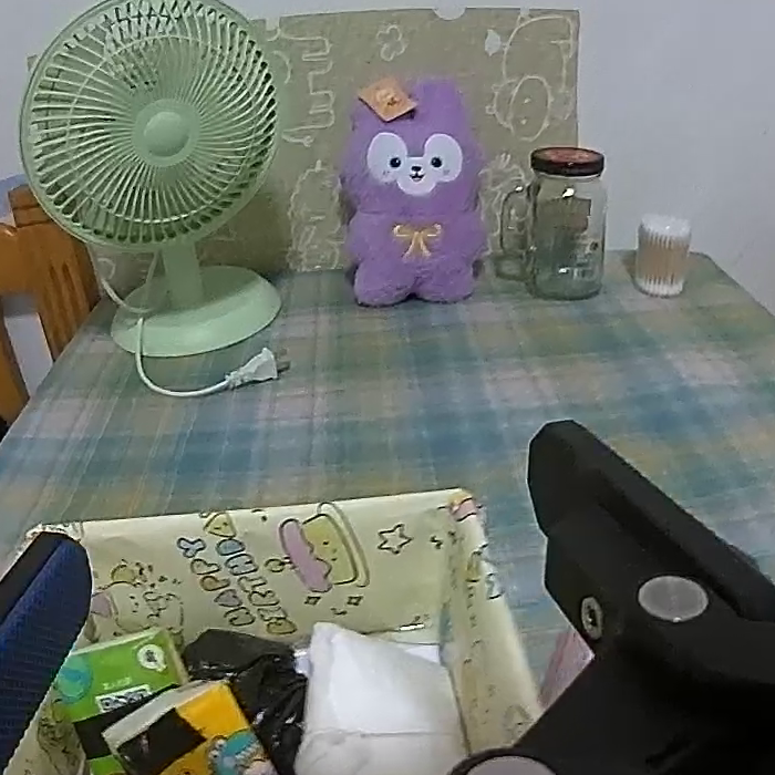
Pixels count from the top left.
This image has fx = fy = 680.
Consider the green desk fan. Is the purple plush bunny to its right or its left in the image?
right
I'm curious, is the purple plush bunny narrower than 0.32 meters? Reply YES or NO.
YES
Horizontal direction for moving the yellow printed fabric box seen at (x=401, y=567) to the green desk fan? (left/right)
left
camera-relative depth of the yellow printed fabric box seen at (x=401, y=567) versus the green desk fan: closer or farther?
closer
